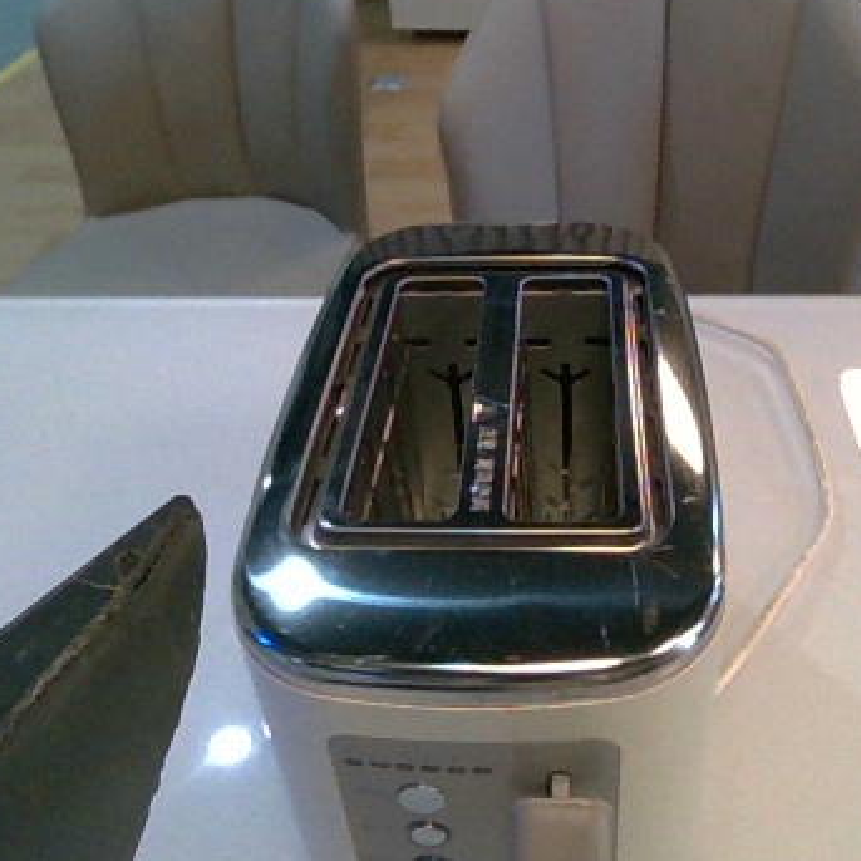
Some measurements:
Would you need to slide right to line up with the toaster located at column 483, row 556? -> no
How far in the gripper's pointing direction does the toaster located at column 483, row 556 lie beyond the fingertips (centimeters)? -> 14.6
